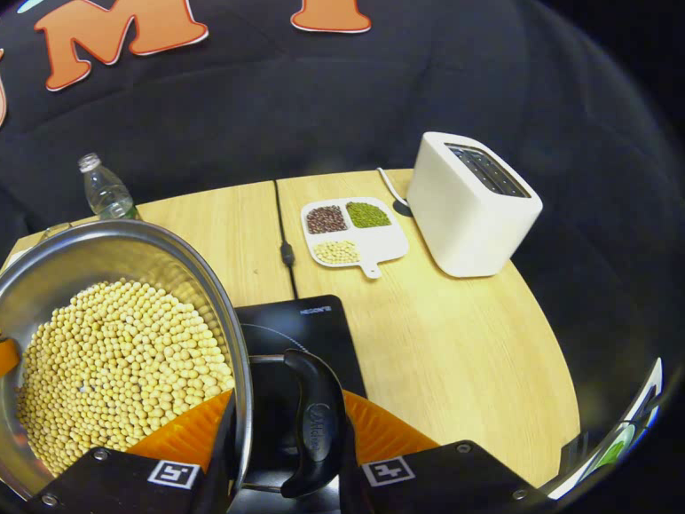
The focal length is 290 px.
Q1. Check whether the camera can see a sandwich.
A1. No

Q2. Give the pixel coordinates of the black induction cooktop.
A2. [310, 333]

Q3. In three-dimensional space, how far apart are the spot at pixel [463, 248] and the white toaster at [476, 203]?
A3. Roughly 0.078 m in a straight line.

Q4. The pot at [89, 261] — depth?
A4. Roughly 0.168 m from the viewpoint.

